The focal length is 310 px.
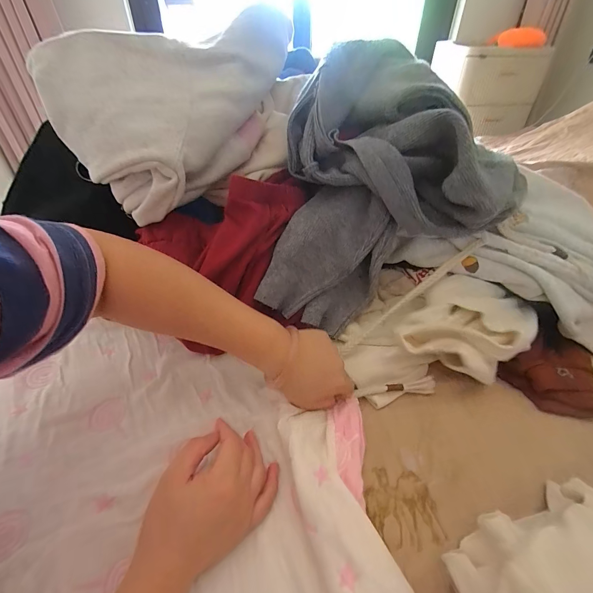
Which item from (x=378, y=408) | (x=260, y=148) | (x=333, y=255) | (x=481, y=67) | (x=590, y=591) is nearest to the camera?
(x=590, y=591)

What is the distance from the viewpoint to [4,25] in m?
1.033

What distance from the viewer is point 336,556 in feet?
0.813

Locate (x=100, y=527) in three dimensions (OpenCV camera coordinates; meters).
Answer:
(-0.170, 0.201, 0.273)

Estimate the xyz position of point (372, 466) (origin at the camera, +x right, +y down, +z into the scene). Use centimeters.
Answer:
(7.9, 17.7, 32.7)

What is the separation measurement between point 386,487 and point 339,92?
47.4 cm

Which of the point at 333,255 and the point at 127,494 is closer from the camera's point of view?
the point at 127,494

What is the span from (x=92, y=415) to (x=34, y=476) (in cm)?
6.9

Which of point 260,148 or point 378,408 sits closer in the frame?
point 378,408

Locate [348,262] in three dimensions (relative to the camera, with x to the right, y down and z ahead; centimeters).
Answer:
(7.0, -4.6, 42.5)

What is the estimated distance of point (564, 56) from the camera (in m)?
1.340

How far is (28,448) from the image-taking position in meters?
0.322

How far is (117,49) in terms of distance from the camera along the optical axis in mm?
393

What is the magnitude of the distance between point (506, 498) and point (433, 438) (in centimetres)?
7.8

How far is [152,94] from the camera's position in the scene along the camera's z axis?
1.222 ft

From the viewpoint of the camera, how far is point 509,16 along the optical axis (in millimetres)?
1430

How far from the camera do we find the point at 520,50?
4.123ft

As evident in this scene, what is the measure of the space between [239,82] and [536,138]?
107.0cm

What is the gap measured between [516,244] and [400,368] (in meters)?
0.224

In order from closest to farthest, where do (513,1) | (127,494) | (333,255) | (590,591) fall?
(590,591) < (127,494) < (333,255) < (513,1)

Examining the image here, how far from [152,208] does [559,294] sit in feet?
1.686

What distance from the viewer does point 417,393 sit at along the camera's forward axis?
0.387 metres

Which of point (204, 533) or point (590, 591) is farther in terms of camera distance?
point (204, 533)
